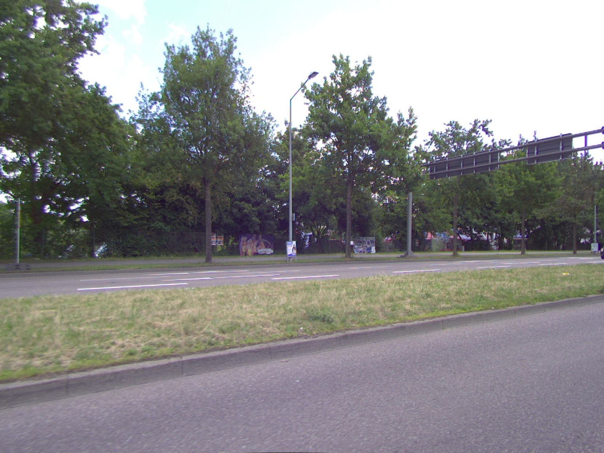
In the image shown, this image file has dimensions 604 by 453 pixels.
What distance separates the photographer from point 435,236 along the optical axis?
49.5m

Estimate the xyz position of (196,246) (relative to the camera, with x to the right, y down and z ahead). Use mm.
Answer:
(-8648, 1567, 30196)

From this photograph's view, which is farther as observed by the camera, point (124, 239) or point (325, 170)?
point (325, 170)

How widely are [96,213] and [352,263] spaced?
16.5 meters

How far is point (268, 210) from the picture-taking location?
2785cm

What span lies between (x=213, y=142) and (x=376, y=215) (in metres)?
25.0

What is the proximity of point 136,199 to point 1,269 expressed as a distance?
11.0m

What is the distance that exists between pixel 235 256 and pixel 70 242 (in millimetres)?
9594

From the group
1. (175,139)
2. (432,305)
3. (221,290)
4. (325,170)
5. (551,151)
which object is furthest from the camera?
(325,170)

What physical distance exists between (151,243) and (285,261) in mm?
9858

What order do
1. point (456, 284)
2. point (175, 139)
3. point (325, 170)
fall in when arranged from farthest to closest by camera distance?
point (325, 170), point (175, 139), point (456, 284)

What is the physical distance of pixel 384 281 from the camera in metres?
8.98

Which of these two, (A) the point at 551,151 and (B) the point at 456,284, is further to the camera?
(A) the point at 551,151

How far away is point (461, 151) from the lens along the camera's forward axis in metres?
29.4

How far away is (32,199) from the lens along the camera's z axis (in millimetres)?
20317

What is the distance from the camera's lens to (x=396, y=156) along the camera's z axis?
2318 centimetres

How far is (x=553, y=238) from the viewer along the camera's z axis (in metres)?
58.1

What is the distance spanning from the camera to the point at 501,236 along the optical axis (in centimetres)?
5653

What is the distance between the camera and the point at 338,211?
129ft

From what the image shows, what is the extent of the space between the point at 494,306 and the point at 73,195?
2419cm

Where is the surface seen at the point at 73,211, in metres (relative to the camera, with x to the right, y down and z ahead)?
(-14.69, -0.96, 23.37)

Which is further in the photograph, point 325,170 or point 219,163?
point 325,170

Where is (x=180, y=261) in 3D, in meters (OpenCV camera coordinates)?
(-6.12, 1.70, 18.49)
